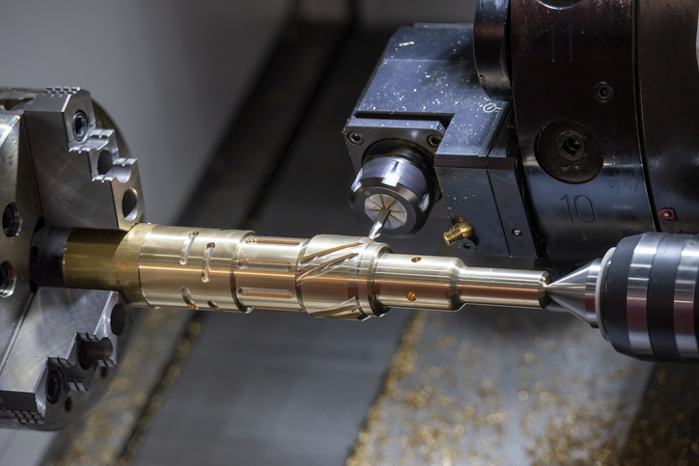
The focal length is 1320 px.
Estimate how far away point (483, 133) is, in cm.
75.5
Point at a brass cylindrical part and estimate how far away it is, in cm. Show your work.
Location: (284, 274)
Endpoints: (64, 259), (543, 289)
Span in pixels = sqrt((543 - 64)**2 + (289 - 259)**2) = 480 px
Actual span ~ 27.0 cm
Depth = focal length * actual span / span in pixels = 1320 * 27.0 / 480 = 74.2 cm
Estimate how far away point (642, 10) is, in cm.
68.1
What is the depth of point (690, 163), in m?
0.710
